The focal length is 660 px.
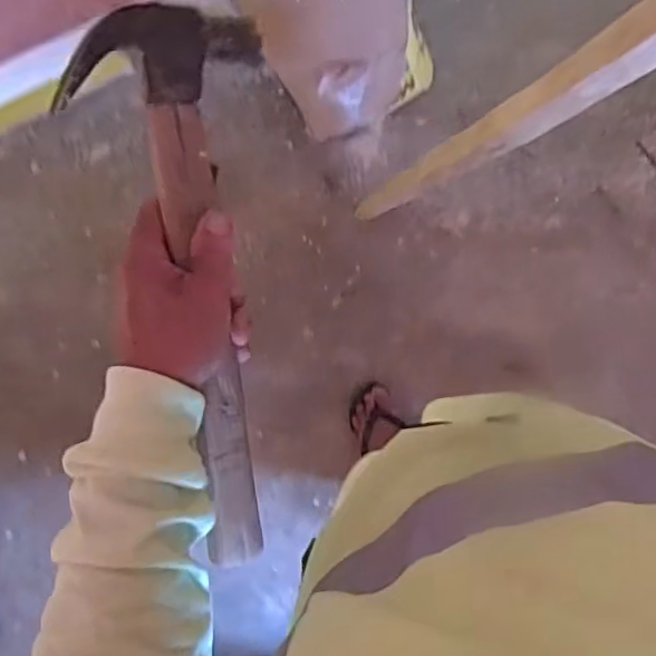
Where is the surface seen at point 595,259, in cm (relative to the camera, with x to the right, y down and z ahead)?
(53.8, -13.6, 129.8)

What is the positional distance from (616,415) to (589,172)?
1.581 feet

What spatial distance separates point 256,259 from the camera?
1.378 metres

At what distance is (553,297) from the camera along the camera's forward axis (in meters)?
1.313

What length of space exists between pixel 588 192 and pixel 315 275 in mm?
568

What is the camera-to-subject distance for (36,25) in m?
0.666

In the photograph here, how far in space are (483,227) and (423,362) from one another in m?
0.295

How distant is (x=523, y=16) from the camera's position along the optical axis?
133.6 cm

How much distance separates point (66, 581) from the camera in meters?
0.369

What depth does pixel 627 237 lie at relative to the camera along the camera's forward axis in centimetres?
129.3

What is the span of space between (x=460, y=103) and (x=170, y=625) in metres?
1.201

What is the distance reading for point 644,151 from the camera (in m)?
1.283

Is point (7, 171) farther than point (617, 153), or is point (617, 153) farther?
point (7, 171)

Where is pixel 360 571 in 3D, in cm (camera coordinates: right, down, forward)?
(1.8, 12.7, 33.4)

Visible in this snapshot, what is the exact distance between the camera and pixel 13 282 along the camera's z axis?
1.472m

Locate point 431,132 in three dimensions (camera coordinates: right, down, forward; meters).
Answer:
(0.208, -0.379, 1.327)

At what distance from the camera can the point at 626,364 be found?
1277 millimetres

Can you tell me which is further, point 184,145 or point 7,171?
point 7,171

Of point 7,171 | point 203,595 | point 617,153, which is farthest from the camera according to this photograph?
point 7,171

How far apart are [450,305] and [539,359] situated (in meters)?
0.215

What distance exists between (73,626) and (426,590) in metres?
0.198

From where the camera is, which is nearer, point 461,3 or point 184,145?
point 184,145

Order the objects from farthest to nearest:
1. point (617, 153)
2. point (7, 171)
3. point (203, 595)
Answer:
point (7, 171)
point (617, 153)
point (203, 595)
